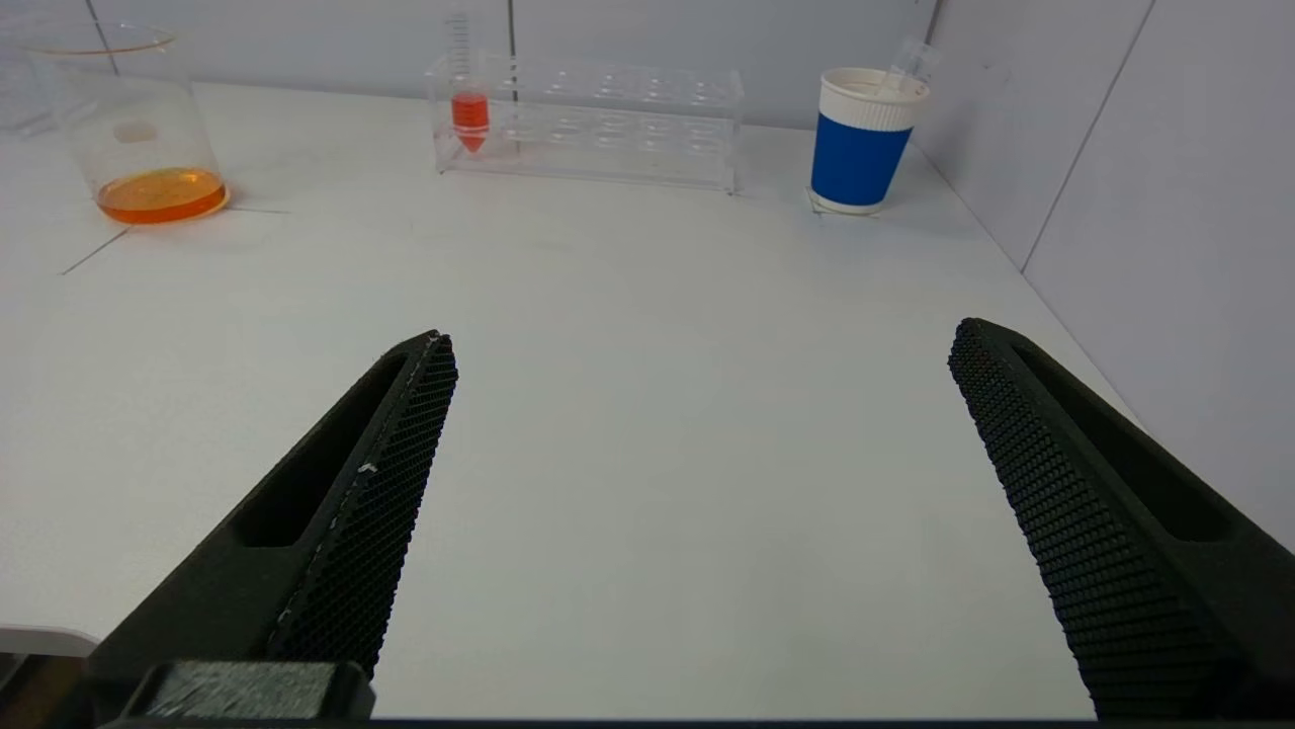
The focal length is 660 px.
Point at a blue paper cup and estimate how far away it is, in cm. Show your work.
Location: (865, 117)
Edges: (861, 213), (877, 68)
Size in pixels = sqrt((877 - 861)^2 + (213 - 68)^2) = 146 px
Actual size: about 11.1 cm
Depth = focal length * actual size / size in pixels = 660 * 11.1 / 146 = 50.2 cm
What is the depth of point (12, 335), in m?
0.330
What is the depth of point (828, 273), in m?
0.436
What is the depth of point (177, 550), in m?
0.241
